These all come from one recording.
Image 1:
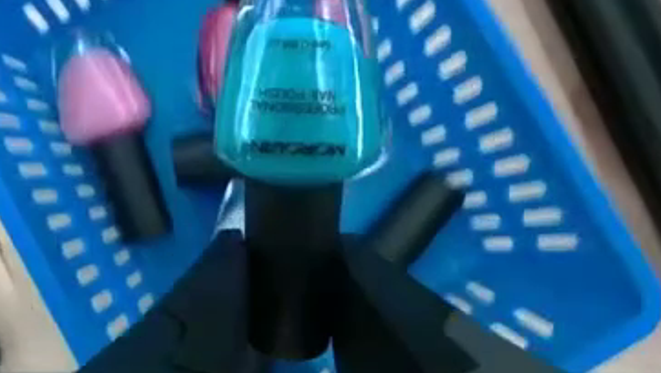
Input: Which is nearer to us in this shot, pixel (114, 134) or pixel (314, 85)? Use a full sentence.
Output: In the depth comparison of pixel (114, 134) and pixel (314, 85), the closer one is pixel (314, 85).
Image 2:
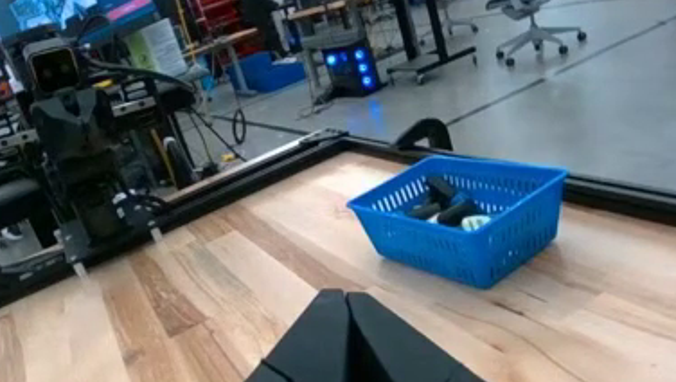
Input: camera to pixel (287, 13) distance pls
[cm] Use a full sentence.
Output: Judging by eye, pixel (287, 13) is 453.4 cm from the camera.
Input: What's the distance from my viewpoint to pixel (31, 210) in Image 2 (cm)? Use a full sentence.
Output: Pixel (31, 210) in Image 2 has a depth from the camera of 109.5 cm.
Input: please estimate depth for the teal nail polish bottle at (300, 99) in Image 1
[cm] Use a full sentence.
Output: Looking through the camera, the teal nail polish bottle at (300, 99) in Image 1 is about 8.2 cm away.
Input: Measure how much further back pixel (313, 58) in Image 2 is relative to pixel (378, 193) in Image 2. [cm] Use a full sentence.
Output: The additional distance from the camera to pixel (313, 58) in Image 2, beyond pixel (378, 193) in Image 2, is 378.7 cm.
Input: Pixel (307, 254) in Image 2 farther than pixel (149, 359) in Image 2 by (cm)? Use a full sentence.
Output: The front-to-back separation from pixel (149, 359) in Image 2 back to pixel (307, 254) in Image 2 is 10.9 cm.
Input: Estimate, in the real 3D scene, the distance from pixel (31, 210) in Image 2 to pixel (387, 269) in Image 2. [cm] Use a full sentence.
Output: The estimated distance from pixel (387, 269) in Image 2 to pixel (31, 210) in Image 2 is 86.4 cm.
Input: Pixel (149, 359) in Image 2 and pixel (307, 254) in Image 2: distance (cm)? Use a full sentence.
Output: distance from pixel (149, 359) in Image 2 to pixel (307, 254) in Image 2 is roughly 18.7 cm
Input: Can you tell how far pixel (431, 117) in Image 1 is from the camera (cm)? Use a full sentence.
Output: Seen from the camera, pixel (431, 117) in Image 1 lies at a depth of 17.0 cm.
